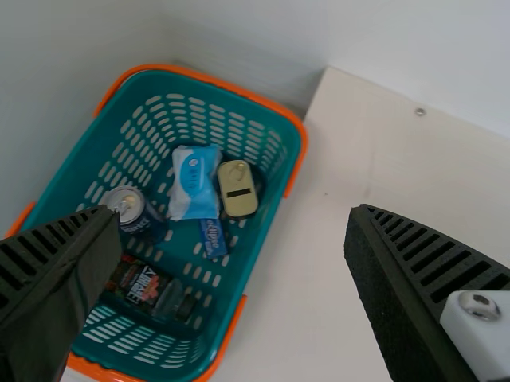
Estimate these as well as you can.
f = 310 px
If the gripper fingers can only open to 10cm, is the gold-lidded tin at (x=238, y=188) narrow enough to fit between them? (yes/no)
yes
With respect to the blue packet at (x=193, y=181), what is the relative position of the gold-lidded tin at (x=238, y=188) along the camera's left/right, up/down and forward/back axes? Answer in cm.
7.6 right, then 1.1 down, then 1.3 forward
